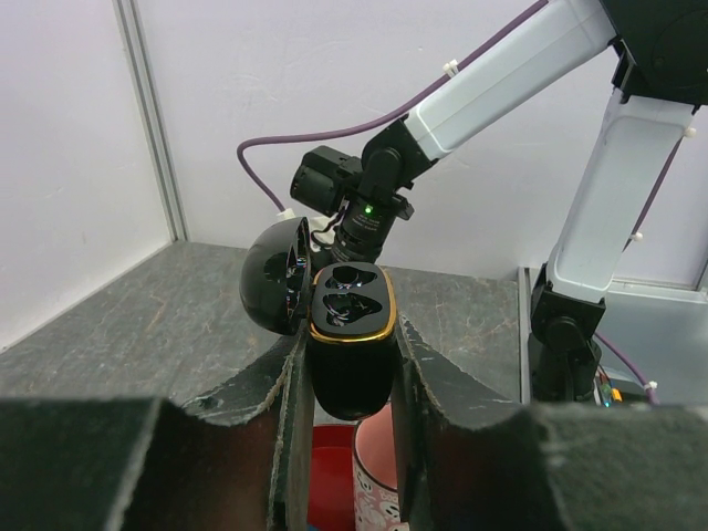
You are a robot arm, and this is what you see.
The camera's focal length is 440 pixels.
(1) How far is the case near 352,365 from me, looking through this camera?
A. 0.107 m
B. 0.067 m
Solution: A. 0.107 m
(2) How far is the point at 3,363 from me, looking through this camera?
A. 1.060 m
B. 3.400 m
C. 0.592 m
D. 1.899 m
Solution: C. 0.592 m
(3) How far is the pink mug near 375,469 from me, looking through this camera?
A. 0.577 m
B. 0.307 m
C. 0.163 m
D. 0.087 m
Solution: B. 0.307 m
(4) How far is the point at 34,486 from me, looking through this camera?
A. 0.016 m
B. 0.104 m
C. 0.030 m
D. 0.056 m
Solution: C. 0.030 m
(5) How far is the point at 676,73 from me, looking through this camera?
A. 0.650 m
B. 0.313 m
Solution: B. 0.313 m
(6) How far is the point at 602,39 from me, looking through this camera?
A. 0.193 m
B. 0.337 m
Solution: B. 0.337 m
